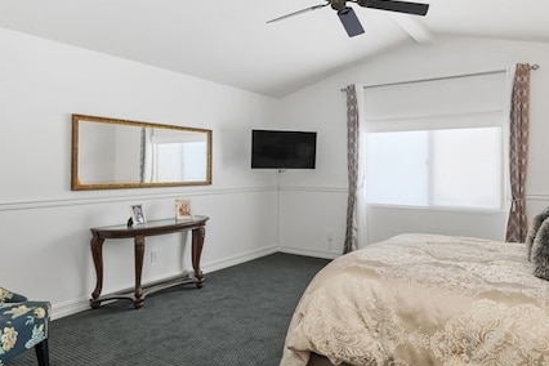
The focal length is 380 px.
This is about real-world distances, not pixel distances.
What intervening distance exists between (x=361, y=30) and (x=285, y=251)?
12.6 feet

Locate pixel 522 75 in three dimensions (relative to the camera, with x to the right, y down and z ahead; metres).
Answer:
(2.72, -1.17, 3.74)

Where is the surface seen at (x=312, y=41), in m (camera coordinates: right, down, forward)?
(0.44, -1.60, 4.14)

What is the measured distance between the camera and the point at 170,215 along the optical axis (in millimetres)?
4570

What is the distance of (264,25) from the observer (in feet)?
12.1

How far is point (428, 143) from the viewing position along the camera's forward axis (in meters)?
4.59

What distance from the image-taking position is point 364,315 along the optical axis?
1952 millimetres

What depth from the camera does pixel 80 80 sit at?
12.0 ft

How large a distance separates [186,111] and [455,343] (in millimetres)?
3803

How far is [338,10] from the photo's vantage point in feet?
8.25

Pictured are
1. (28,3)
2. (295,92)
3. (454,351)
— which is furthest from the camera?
(295,92)

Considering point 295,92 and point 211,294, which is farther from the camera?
point 295,92

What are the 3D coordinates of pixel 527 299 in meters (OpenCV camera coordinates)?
(1.12, 0.52, 1.59)

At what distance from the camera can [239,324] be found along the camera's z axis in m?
3.34

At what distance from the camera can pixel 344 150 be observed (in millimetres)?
5257

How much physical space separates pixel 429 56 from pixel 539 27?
4.44 ft

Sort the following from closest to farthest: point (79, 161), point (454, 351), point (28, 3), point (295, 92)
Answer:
1. point (454, 351)
2. point (28, 3)
3. point (79, 161)
4. point (295, 92)

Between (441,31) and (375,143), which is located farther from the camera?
(375,143)

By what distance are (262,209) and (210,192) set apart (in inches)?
40.1

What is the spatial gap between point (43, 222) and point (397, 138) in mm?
3898

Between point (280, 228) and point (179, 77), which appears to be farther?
point (280, 228)

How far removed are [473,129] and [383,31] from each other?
159 centimetres

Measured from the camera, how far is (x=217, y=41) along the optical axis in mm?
3887
